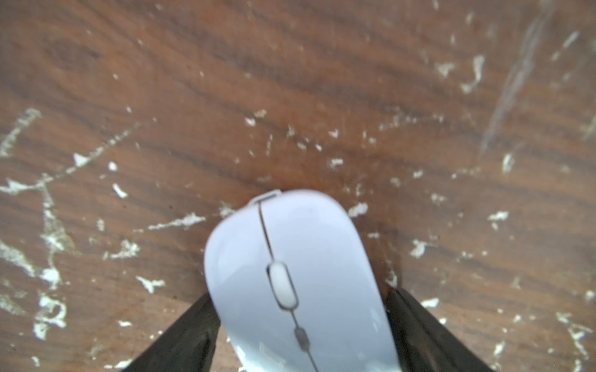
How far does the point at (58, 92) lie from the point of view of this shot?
approx. 6.9 cm
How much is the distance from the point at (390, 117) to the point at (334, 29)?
approx. 3.1 cm
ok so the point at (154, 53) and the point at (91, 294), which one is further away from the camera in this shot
the point at (91, 294)
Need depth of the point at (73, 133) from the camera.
approx. 7.3 cm
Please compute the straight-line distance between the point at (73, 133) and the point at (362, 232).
approx. 11.1 cm
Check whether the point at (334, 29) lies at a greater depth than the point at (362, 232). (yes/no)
no
